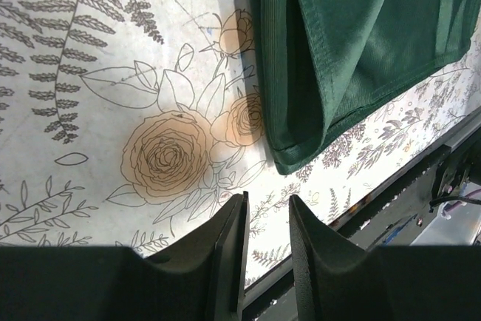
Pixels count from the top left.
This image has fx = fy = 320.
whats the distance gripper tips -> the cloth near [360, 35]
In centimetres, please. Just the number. 8.7
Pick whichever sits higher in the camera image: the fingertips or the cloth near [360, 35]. the cloth near [360, 35]
